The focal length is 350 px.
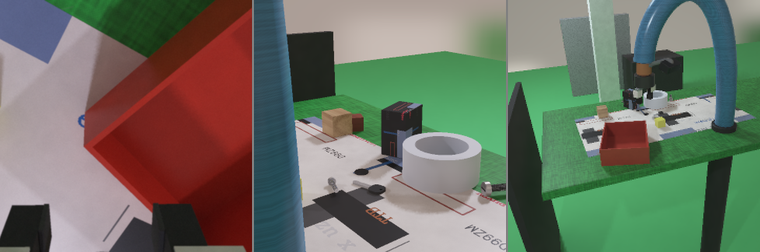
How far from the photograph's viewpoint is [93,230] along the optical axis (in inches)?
12.46

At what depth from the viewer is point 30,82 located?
25.7 centimetres

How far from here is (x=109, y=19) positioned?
245 mm

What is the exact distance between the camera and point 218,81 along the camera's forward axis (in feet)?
0.879

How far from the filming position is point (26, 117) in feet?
0.878

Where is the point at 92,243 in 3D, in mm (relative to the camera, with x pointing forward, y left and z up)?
(323, 31, -108)

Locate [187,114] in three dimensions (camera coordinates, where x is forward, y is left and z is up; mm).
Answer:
(276, -47, 9)

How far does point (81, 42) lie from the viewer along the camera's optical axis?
24.9 cm

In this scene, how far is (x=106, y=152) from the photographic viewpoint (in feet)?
0.772

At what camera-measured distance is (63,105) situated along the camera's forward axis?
26.7cm

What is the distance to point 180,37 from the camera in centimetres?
24.1

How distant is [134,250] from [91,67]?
6.95 inches

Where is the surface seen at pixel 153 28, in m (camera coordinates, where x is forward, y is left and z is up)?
(0.251, -0.019, 0.069)
